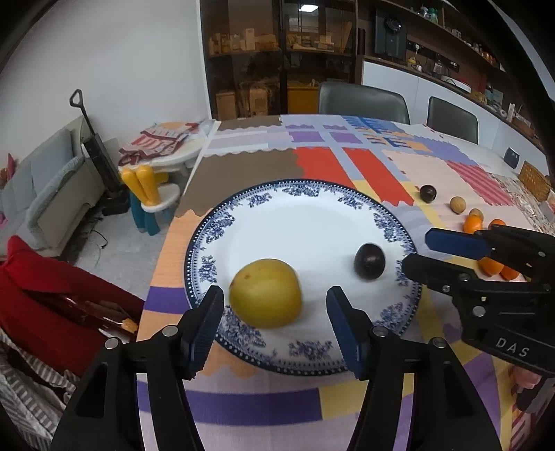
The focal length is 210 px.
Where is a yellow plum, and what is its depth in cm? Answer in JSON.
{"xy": [266, 293], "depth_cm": 12.0}
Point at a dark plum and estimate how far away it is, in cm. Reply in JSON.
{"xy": [369, 261], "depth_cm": 15.6}
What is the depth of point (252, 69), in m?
0.94
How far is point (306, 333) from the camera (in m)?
0.14
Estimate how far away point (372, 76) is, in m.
0.82
